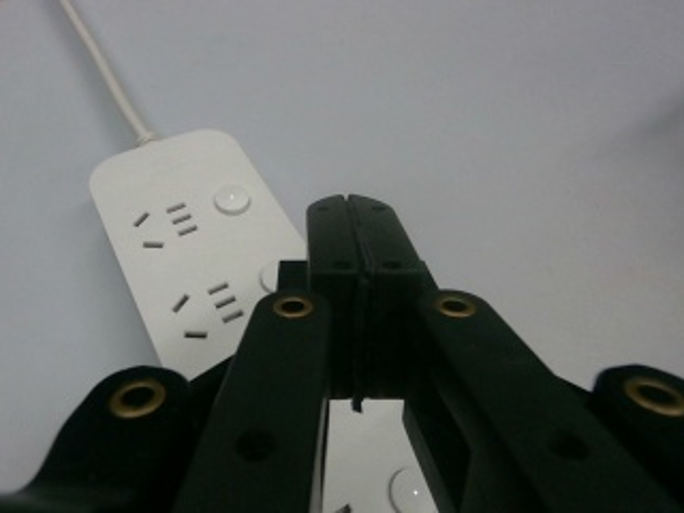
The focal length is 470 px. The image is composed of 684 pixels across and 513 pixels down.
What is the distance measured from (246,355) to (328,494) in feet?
0.300

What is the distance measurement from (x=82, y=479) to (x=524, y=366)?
0.185 feet

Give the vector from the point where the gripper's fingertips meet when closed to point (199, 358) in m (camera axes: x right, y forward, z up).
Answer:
(-0.051, 0.042, -0.032)

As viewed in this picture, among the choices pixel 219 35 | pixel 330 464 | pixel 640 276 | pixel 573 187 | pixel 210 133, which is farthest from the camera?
pixel 219 35

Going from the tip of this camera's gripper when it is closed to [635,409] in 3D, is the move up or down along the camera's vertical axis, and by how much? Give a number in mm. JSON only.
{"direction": "down", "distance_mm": 17}

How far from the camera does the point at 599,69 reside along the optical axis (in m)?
0.338

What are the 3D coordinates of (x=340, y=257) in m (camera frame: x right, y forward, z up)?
(0.000, 0.087, 0.000)

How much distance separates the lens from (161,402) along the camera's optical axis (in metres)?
0.059

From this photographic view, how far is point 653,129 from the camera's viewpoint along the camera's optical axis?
12.05 inches

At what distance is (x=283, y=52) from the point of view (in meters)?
0.306

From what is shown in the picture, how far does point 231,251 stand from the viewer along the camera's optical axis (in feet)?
0.586

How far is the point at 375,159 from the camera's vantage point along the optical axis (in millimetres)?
261

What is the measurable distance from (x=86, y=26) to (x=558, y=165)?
1.027 ft

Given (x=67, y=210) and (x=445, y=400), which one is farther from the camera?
(x=67, y=210)

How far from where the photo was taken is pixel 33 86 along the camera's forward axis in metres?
0.259

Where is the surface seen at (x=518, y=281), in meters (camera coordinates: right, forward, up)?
(0.084, 0.227, -0.012)

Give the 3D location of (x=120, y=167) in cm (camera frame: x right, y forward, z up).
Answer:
(-9.6, 19.4, 3.8)

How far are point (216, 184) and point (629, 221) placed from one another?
0.217 m

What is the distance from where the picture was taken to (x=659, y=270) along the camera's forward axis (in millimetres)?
241

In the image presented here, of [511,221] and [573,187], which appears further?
[573,187]

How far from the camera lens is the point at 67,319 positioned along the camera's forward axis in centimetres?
18.6

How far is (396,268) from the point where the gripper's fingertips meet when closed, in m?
0.027

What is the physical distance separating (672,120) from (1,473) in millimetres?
403

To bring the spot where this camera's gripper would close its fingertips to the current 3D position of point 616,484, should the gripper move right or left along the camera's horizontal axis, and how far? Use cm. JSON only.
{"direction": "right", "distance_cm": 2.5}

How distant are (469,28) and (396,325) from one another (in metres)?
0.330

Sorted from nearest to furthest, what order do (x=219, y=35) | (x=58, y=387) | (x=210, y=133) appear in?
(x=58, y=387)
(x=210, y=133)
(x=219, y=35)

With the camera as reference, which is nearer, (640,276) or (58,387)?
(58,387)
